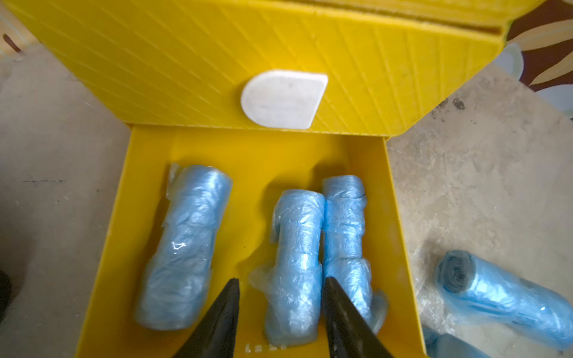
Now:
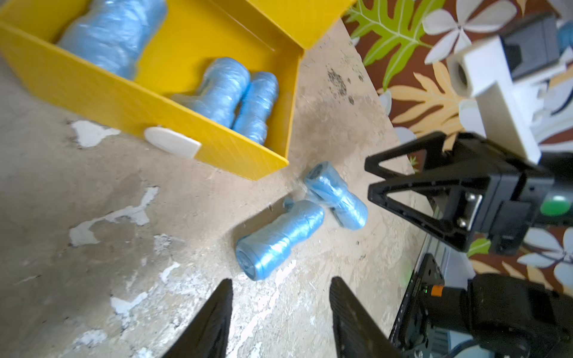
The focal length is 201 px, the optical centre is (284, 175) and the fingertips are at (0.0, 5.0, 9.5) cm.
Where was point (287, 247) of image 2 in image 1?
out of view
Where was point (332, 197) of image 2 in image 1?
[500, 310]
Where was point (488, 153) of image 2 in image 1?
out of view
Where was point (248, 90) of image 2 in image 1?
[326, 215]
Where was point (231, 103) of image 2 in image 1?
[312, 260]
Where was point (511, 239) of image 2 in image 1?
out of view
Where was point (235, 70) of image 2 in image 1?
[305, 209]
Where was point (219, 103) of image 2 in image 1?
[299, 272]
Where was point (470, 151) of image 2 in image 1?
out of view
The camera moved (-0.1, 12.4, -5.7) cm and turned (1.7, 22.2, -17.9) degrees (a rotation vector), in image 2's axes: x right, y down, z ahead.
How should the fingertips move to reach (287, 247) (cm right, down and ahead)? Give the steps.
In image 1: out of view, so can't triangulate
Depth by eye ≈ 19.3 cm
Right of the camera ≈ 0.3 cm
Down from the camera ≈ 6.5 cm
From the fingertips = (right, down, depth) - fingertips = (0.3, 6.5, 19.3) - (0.0, 5.0, 9.5) = (0.3, 1.5, 9.8) cm
Between the fingers? no
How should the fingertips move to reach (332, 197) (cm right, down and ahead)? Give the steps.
In image 1: (500, 310)
Lens distortion: small
Without the rotation = (500, 310) rotated by (-1.7, -22.2, 17.9) degrees = (343, 324)
Shift in y = 324 - 197 = 127 px
Pixels from centre = 324 - 175 = 149 px
Depth = (focal length · move down - pixels from centre · move ahead) / shift = (201 · 12.4 - 149 · (-5.7)) / 127 = (2492.4 - (-849.3)) / 127 = 3341.7 / 127 = 26.3 cm
Right of the camera ≈ 6.3 cm
Down from the camera ≈ 2.7 cm
From the fingertips = (right, down, depth) - fingertips = (6.3, 2.7, 26.3) - (0.0, 5.0, 9.5) = (6.3, -2.3, 16.8) cm
Between the fingers? no
